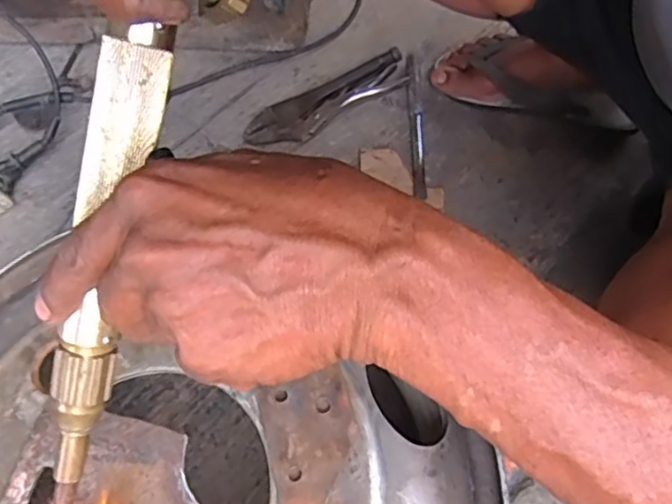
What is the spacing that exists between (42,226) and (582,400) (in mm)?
656

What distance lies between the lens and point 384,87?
75.9cm

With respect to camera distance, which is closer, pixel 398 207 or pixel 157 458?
pixel 398 207

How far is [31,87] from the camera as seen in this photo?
786mm

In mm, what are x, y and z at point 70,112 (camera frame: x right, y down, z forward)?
(-314, -165, 747)

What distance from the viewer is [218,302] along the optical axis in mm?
201

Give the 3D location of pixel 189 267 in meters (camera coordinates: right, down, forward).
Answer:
(-0.046, 0.005, 0.200)

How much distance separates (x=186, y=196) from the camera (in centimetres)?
20.5

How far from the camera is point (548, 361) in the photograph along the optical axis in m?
0.197

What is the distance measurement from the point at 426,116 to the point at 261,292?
0.596 metres

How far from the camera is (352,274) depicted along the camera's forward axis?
199mm

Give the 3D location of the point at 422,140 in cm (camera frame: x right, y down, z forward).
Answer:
(10.1, -13.1, 72.9)

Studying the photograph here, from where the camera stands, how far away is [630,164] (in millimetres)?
735

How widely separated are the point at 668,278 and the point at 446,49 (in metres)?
0.564

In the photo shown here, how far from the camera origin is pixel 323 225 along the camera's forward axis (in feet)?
0.664

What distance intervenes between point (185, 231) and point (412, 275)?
2.92 inches

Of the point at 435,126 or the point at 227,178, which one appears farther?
the point at 435,126

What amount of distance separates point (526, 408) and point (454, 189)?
1.741 ft

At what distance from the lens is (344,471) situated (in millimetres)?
374

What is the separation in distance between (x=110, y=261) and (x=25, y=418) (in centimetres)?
23.0

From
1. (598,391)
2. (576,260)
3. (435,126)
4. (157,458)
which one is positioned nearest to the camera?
(598,391)

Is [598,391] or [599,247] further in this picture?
[599,247]

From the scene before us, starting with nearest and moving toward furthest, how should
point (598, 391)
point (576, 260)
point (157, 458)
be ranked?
point (598, 391) → point (157, 458) → point (576, 260)
